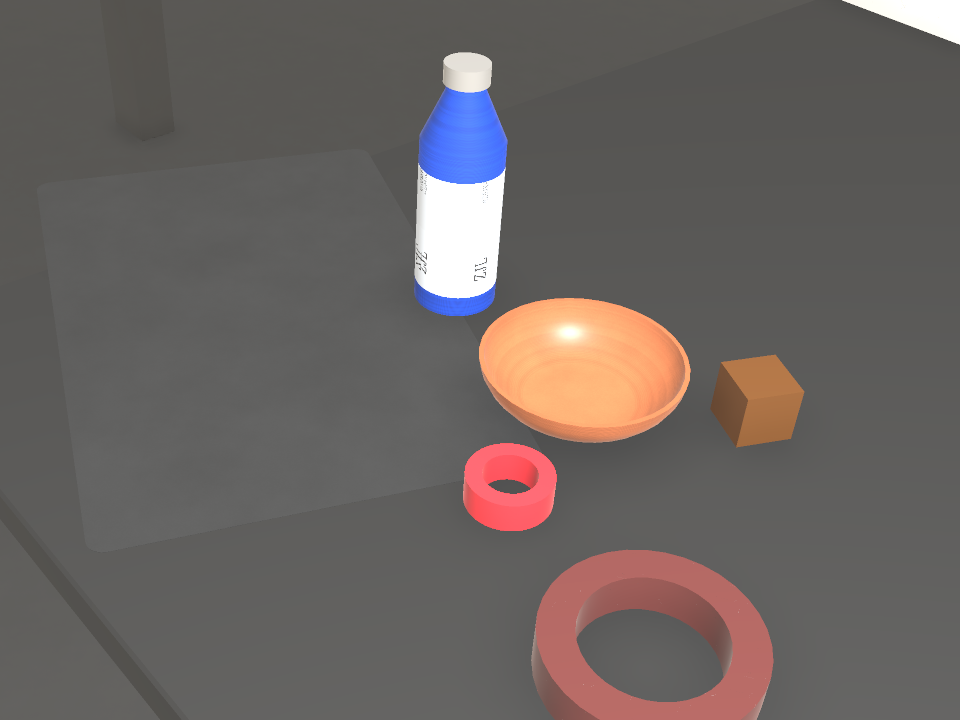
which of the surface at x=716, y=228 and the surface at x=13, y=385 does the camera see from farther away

The surface at x=716, y=228.

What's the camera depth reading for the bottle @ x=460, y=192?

Roughly 76.6 cm.

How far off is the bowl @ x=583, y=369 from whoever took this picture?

Roughly 77.9 cm.

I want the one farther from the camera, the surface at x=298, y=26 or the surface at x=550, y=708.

The surface at x=298, y=26.

